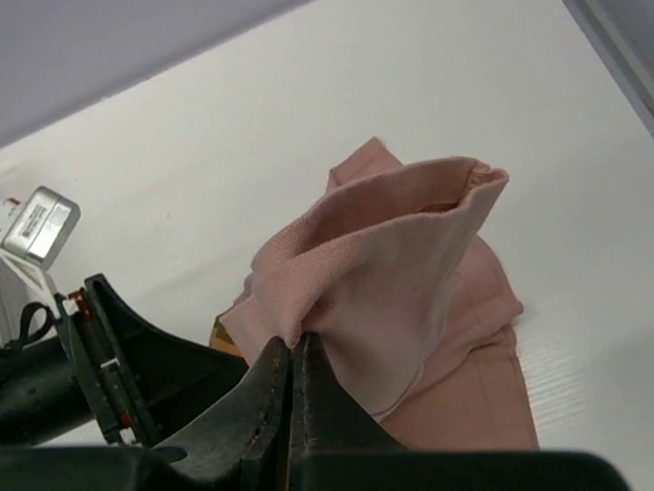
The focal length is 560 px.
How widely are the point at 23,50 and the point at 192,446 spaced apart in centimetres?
65.7

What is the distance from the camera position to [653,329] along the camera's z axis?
0.432 meters

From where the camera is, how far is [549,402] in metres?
0.430

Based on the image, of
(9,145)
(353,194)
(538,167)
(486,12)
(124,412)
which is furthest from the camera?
(9,145)

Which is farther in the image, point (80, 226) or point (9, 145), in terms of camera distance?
point (9, 145)

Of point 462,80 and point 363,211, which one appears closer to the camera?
point 363,211

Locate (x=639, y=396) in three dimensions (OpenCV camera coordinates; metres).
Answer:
(0.233, 0.113, 0.416)

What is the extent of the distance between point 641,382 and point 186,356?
33.6 cm

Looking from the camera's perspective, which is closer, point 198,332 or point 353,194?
point 353,194

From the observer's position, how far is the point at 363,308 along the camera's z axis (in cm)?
16.1

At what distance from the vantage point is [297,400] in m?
0.098

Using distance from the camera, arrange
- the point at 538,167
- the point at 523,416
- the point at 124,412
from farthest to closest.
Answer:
the point at 538,167
the point at 523,416
the point at 124,412

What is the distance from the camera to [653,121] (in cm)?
51.2

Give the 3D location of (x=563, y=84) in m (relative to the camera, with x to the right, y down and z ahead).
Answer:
(0.222, -0.150, 0.537)

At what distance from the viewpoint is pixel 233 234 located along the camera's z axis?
0.564 meters

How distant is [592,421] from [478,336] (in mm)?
103

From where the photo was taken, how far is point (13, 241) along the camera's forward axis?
30.2 cm

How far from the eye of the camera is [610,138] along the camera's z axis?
1.653 feet

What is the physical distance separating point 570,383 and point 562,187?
0.171m

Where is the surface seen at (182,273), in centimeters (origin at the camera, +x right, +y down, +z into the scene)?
(-14.5, 2.9, 56.2)

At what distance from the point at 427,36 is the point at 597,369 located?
0.370 meters

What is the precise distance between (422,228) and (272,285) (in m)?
0.048

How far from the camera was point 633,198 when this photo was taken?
47.8cm
